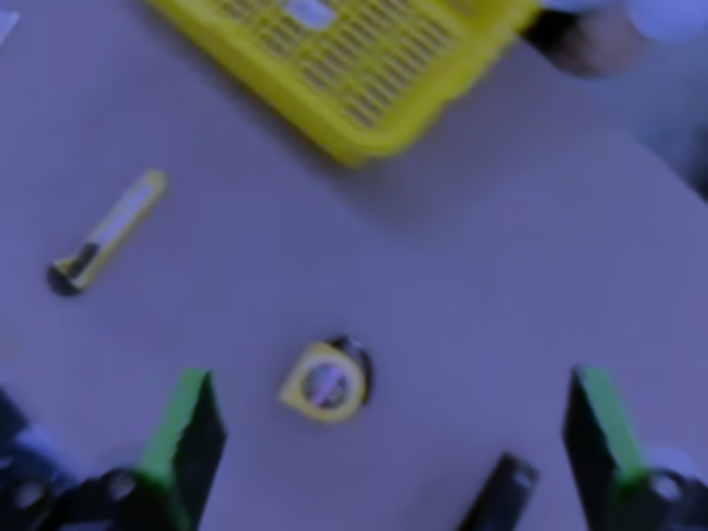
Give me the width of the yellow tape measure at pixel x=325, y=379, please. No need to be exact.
About 6 centimetres

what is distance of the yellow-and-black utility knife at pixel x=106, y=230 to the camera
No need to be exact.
About 52 centimetres

